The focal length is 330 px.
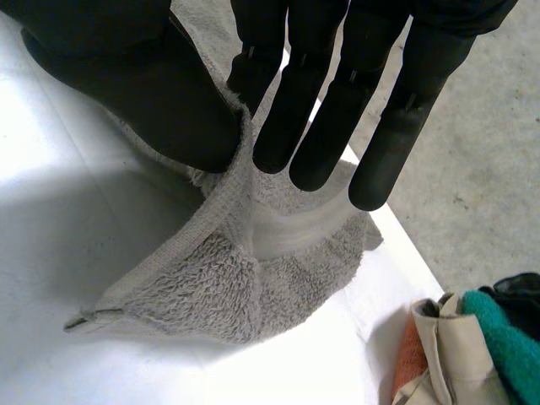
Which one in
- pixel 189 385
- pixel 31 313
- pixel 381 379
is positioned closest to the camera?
pixel 31 313

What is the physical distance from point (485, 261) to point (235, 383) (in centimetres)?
56.9

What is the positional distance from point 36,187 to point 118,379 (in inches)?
3.55

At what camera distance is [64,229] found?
0.484 feet

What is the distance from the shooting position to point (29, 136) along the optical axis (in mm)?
157

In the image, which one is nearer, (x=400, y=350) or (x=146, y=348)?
(x=146, y=348)

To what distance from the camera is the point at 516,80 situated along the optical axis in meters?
0.511

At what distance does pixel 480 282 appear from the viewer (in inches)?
23.09

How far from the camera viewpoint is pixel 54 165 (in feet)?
0.522

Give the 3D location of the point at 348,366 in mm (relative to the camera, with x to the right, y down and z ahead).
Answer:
(62, 127, 252)

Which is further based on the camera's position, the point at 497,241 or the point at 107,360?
the point at 497,241

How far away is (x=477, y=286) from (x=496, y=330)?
0.411m

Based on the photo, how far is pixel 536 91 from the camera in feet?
1.648

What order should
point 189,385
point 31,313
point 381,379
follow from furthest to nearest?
point 381,379 → point 189,385 → point 31,313

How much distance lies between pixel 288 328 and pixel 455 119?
506mm

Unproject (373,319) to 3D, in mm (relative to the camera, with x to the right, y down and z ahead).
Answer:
(103, 116, 322)

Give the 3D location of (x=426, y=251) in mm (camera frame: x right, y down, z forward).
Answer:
(299, 98, 621)

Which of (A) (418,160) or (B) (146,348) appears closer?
(B) (146,348)

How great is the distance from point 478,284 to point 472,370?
0.452 metres

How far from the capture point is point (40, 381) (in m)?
0.114

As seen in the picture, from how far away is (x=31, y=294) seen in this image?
12.6cm

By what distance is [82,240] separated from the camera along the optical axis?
15.1cm
